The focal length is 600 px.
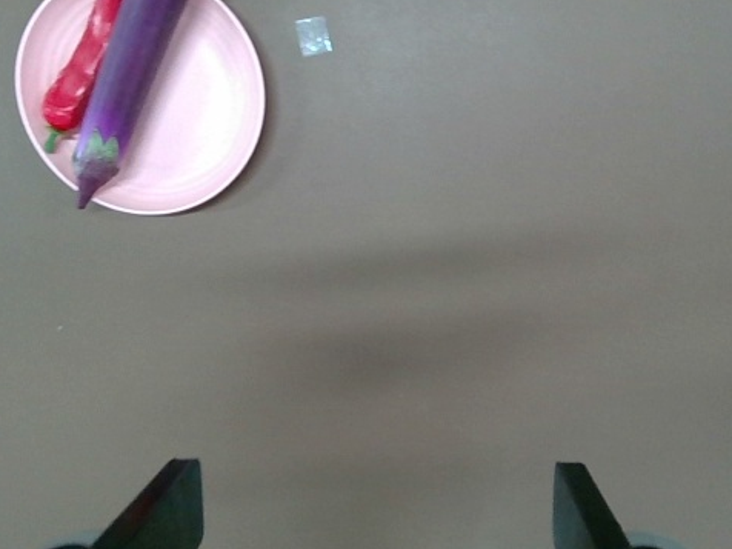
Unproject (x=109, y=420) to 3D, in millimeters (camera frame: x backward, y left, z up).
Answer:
(-589, 240, -137)

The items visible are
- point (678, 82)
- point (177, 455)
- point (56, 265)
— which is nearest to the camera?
point (678, 82)

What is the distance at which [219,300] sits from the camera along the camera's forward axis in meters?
0.56

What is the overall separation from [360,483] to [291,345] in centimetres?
15.5

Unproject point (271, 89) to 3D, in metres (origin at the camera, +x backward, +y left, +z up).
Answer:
(-0.511, 0.080, 0.158)

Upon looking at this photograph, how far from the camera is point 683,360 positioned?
54.5cm

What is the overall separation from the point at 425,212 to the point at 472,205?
0.04m

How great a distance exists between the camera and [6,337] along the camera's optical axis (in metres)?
0.57

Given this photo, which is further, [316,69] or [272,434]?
[272,434]

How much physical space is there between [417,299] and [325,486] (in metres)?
0.21

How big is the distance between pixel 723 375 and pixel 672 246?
0.14 m

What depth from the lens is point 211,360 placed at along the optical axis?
570 mm

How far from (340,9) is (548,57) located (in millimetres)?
180

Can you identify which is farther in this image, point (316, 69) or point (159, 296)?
point (159, 296)

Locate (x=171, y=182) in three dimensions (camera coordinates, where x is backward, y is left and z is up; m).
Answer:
(-0.529, 0.167, 0.080)

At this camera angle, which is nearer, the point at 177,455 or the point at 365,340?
the point at 365,340

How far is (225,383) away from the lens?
1.883 ft

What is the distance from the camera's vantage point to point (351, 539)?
0.61m

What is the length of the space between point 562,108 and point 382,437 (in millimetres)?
347

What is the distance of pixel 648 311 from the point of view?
1.758 ft

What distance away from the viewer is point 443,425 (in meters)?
0.57

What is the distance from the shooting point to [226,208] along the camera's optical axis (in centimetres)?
53.6

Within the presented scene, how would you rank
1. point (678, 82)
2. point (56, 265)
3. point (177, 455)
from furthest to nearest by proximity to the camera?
point (177, 455) → point (56, 265) → point (678, 82)
